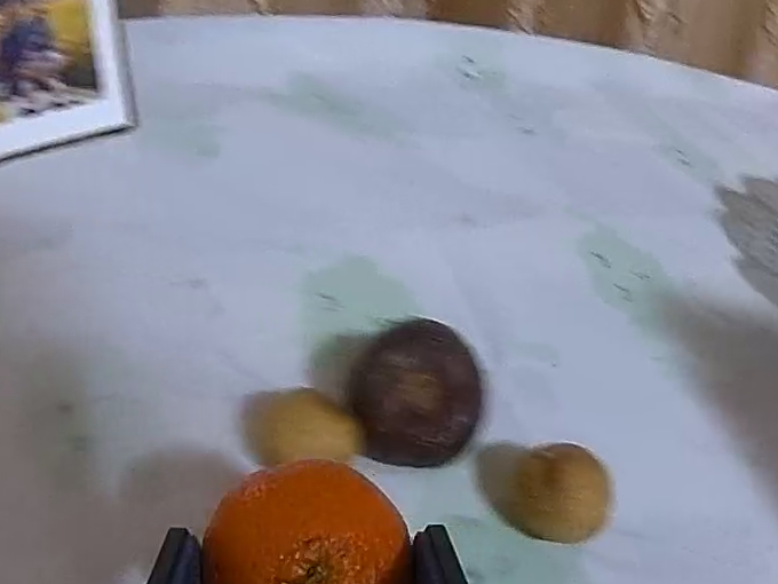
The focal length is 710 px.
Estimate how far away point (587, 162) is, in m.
0.352
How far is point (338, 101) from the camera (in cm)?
37.8
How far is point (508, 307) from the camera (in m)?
0.256
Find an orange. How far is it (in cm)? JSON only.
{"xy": [310, 579], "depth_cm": 10.9}
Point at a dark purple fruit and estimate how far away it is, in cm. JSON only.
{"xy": [418, 393], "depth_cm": 19.3}
